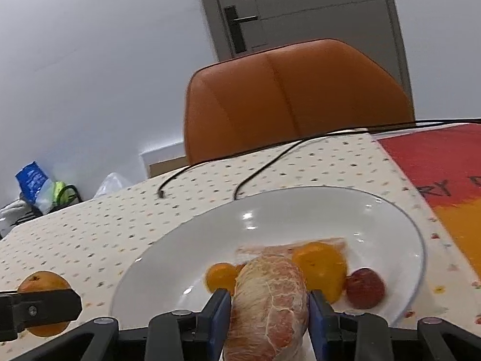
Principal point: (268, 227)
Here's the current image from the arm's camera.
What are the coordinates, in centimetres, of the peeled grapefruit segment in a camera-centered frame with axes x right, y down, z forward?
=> (-0.2, 3.7, 11.8)
